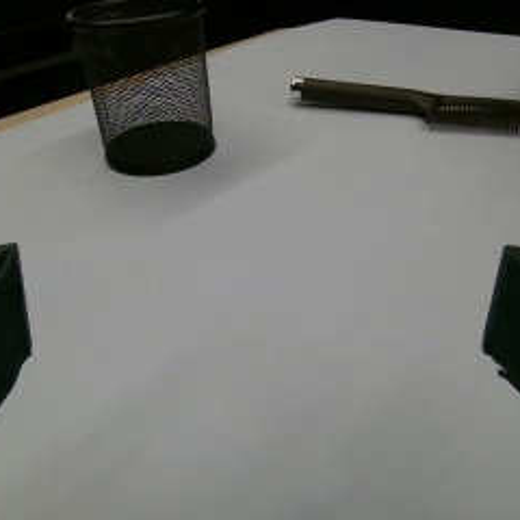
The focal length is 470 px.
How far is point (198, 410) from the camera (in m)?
0.171
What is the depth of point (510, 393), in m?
0.167
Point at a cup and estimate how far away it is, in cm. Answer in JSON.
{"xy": [137, 35], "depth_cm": 27.5}
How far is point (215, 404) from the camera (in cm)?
17.3
